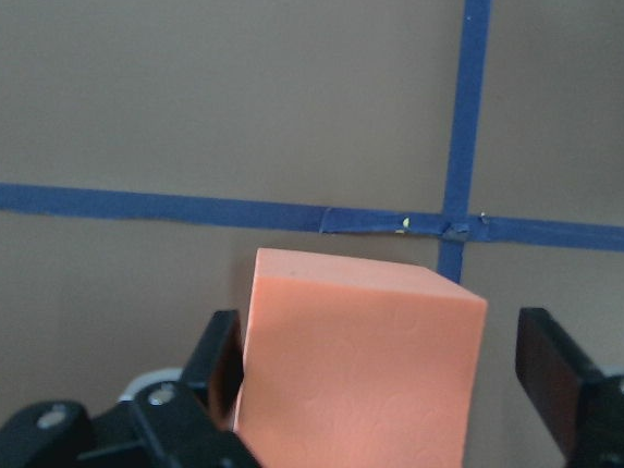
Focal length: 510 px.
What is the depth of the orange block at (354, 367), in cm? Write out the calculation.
True size ≈ 6.0 cm
Edges: (245, 354), (473, 383)
Apparent size = √((473 − 245)² + (383 − 354)²) = 230 px
Distance = focal length × true size ÷ apparent size = 510 × 6.0 ÷ 230 = 13.3 cm
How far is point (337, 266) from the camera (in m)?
0.16
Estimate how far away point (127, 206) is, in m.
0.18
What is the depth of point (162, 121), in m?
0.18
